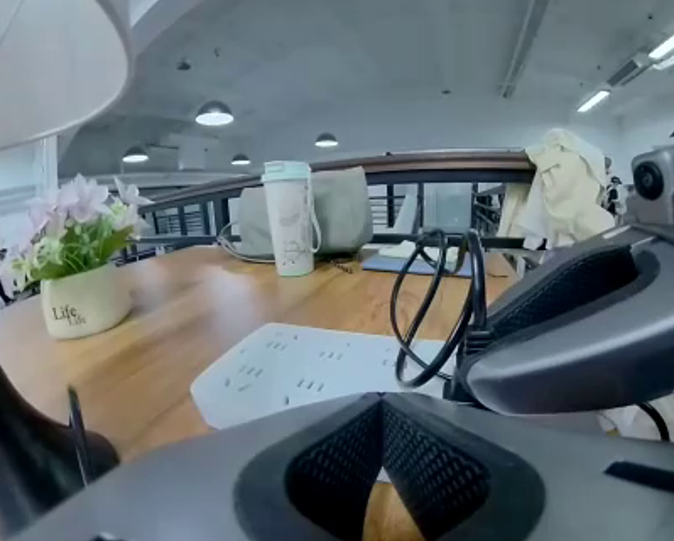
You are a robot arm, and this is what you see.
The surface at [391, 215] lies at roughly 5.86 m from the camera.
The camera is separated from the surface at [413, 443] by 0.07 m.
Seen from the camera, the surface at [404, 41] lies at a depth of 2.74 m.
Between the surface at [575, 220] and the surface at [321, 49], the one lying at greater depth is the surface at [321, 49].
